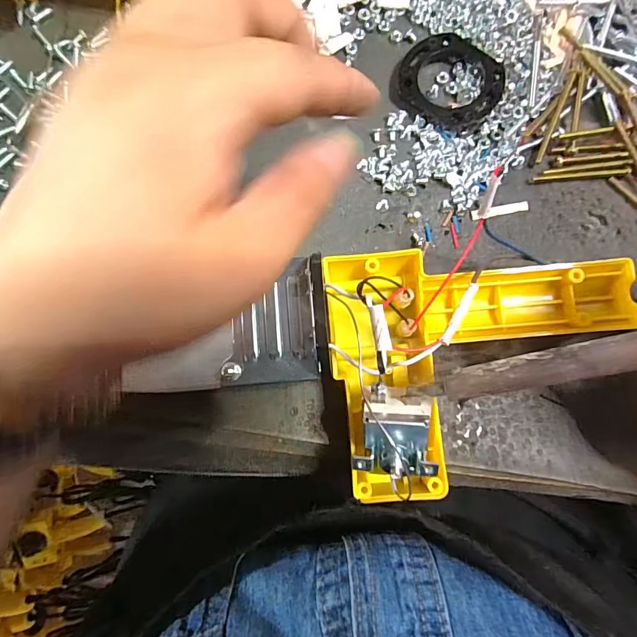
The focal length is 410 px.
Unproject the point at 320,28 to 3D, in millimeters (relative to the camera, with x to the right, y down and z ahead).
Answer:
(1, -169, 237)

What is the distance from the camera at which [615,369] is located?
0.130 metres

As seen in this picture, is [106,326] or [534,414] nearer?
[106,326]

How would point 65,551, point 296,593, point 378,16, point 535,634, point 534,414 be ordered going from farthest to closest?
1. point 65,551
2. point 378,16
3. point 534,414
4. point 296,593
5. point 535,634

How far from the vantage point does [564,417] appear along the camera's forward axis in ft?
0.706

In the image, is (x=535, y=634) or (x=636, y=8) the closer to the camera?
(x=535, y=634)

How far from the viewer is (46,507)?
0.800 m

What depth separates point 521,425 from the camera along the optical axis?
0.707ft

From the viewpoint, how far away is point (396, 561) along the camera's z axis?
0.164 meters

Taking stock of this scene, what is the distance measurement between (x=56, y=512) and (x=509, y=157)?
969mm

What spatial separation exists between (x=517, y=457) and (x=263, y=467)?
13.4cm

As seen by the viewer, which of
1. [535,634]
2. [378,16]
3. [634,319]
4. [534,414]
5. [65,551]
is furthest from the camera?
[65,551]

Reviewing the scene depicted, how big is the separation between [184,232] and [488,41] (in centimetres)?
24.1

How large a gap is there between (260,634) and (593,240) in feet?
0.794

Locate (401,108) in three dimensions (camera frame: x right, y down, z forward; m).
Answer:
(0.047, -0.120, 0.233)

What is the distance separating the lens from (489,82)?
8.86 inches

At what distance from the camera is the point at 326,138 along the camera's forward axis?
0.422 feet

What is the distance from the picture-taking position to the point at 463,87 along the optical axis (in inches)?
9.30

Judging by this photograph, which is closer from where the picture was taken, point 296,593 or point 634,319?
point 296,593

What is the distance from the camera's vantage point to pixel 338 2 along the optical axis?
0.239m

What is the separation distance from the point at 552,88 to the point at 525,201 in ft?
0.230

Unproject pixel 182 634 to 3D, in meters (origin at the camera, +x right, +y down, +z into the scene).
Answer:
(-0.051, 0.119, 0.154)

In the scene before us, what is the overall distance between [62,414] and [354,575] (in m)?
0.119
